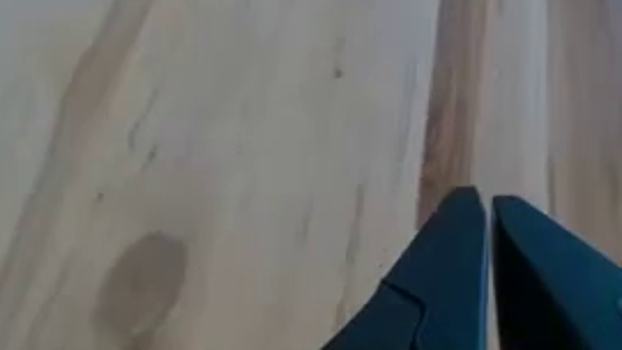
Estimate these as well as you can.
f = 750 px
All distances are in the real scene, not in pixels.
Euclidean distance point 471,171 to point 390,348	171 mm
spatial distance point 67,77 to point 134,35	22 mm
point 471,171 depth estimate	228 mm
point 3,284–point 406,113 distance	117 mm
